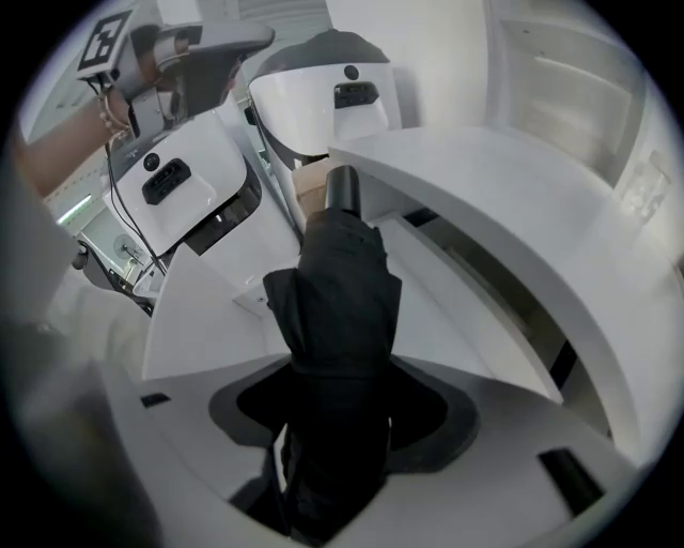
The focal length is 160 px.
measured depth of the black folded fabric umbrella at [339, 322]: 8cm
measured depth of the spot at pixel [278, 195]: 79cm
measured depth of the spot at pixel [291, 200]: 74cm
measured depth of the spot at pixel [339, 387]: 8cm
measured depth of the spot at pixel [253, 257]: 62cm
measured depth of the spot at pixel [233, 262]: 57cm
